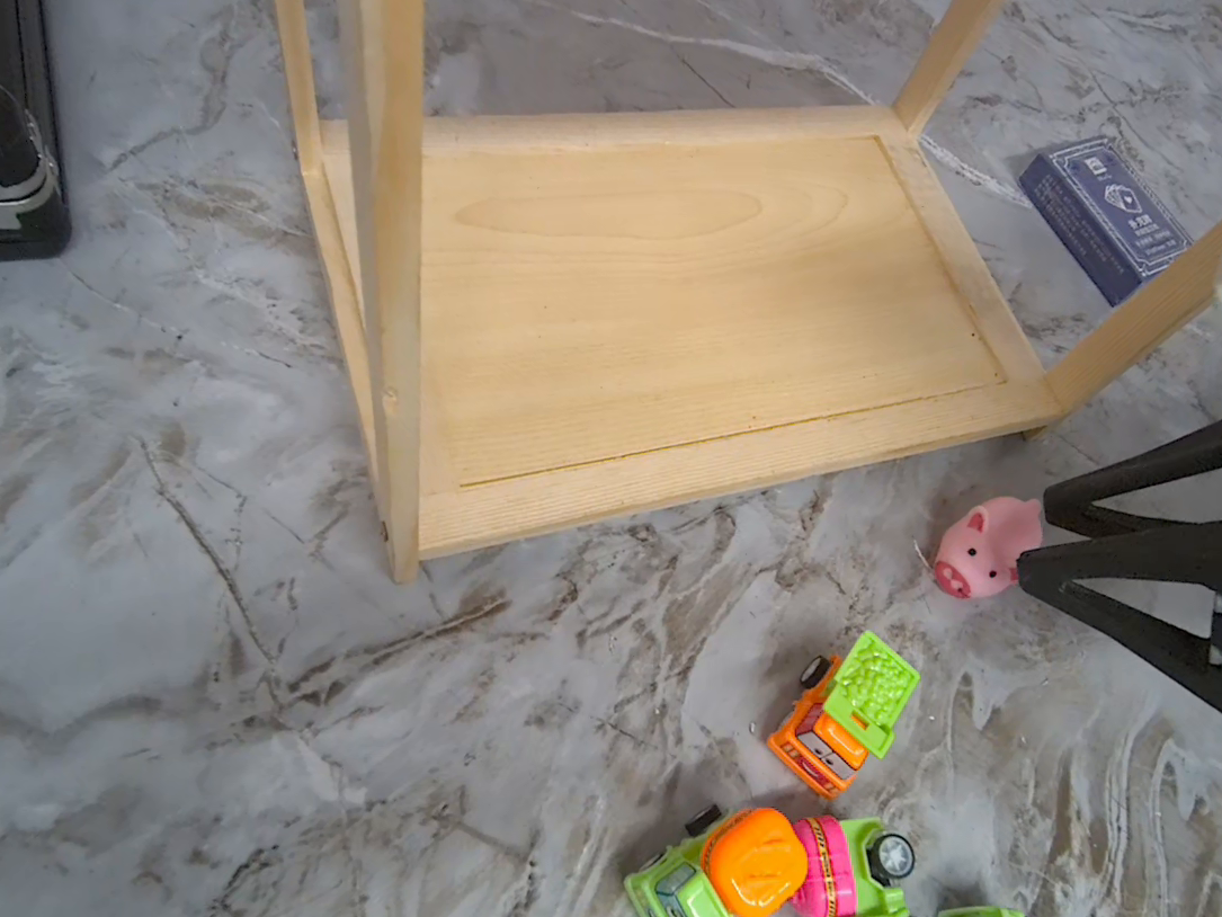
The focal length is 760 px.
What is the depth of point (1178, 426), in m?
0.39
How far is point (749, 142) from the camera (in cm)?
36.3
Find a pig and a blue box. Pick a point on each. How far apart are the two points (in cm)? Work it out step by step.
Pig: pixel (1004, 528), depth ≈ 30.5 cm
Blue box: pixel (1116, 229), depth ≈ 40.7 cm
Difference in the image plane ≈ 19.3 cm
Depth difference = 40.7 - 30.5 = 10.2 cm
Straight-line distance = sqrt(difference in the image plane^2 + depth difference^2) = sqrt(19.3^2 + 10.2^2) = 21.8 cm
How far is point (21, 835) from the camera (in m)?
0.22
